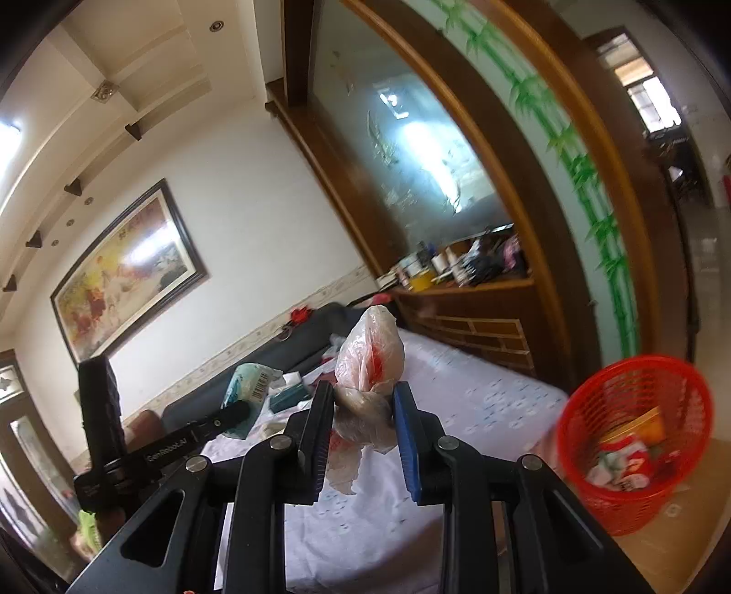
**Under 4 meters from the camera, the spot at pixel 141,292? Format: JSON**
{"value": true}

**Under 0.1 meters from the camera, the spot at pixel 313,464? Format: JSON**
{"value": true}

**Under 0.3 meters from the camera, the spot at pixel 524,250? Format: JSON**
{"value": false}

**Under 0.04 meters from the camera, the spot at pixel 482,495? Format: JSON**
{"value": false}

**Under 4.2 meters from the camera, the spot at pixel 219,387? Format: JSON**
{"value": true}

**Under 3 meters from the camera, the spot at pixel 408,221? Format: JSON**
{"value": true}

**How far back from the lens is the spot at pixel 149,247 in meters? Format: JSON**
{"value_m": 1.85}

